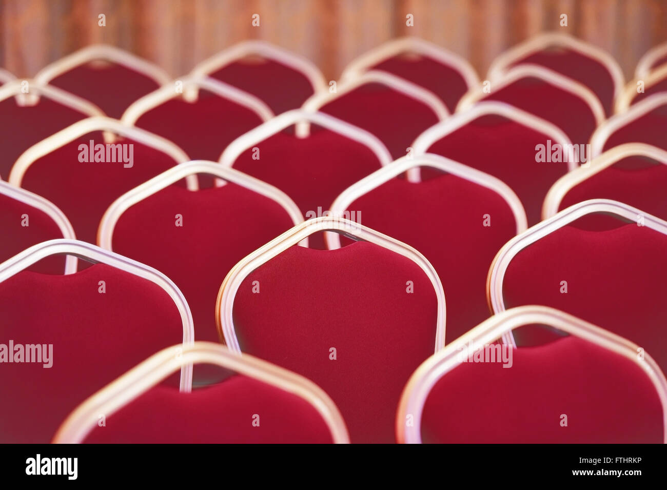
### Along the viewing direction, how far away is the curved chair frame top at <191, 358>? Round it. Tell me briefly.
The camera is 5 ft from the curved chair frame top at <191, 358>.

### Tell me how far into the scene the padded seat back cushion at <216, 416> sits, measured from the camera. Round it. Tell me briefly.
I'd estimate 5 ft.

